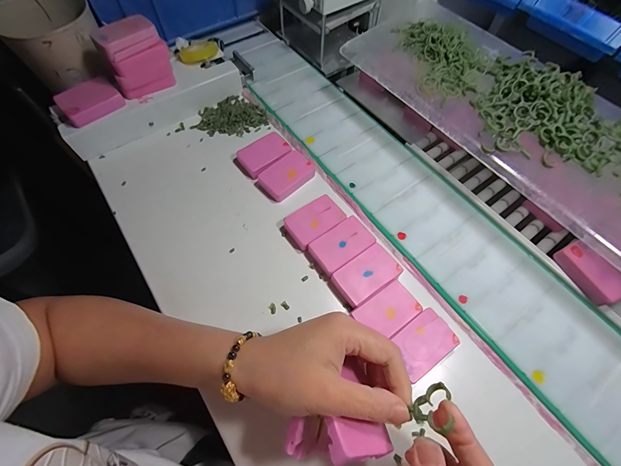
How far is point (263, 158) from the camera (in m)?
0.407
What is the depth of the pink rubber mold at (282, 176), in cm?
40.0
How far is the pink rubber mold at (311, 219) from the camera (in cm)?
37.0
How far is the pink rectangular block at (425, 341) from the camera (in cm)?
30.3
